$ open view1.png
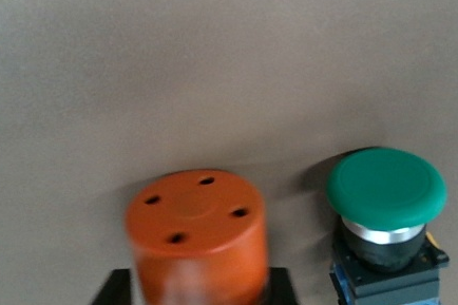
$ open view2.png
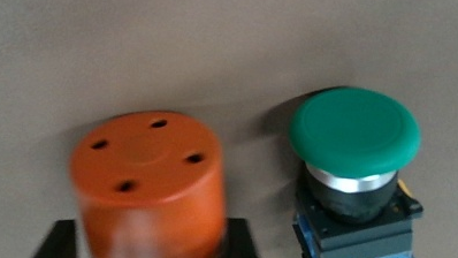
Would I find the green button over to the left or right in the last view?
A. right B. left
A.
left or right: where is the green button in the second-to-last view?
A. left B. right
B.
